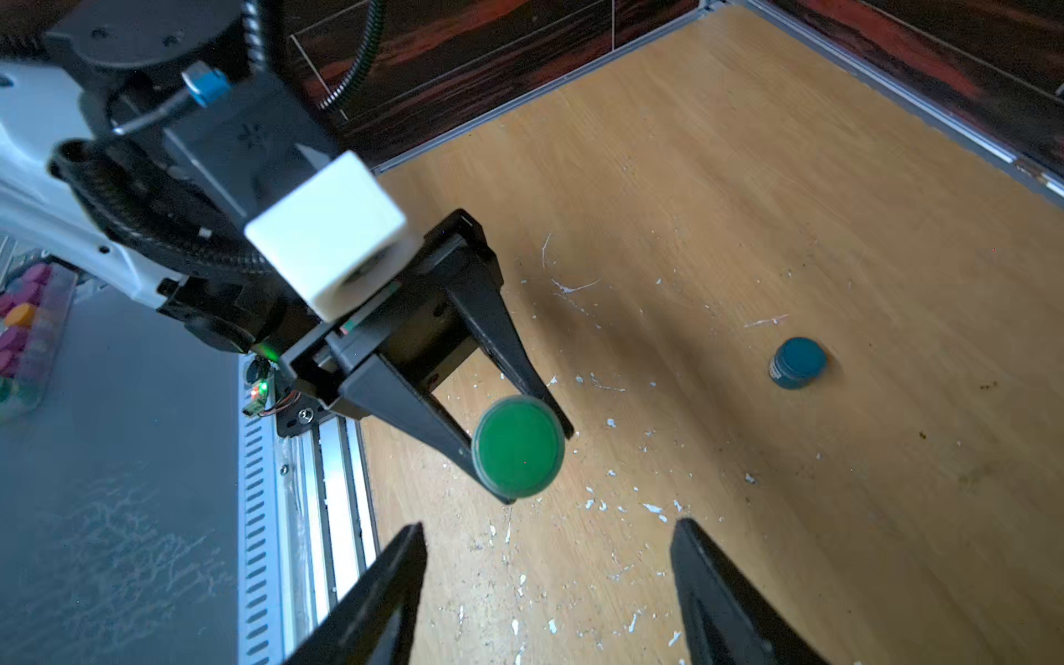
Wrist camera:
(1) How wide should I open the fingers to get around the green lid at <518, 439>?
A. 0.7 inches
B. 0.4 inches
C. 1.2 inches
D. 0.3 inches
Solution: C
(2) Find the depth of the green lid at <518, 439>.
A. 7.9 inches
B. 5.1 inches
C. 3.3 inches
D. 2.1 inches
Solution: B
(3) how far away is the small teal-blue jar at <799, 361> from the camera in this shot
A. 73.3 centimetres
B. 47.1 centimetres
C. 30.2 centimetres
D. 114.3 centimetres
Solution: C
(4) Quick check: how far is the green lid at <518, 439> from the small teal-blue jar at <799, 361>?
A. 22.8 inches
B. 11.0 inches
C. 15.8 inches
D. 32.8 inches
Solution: B
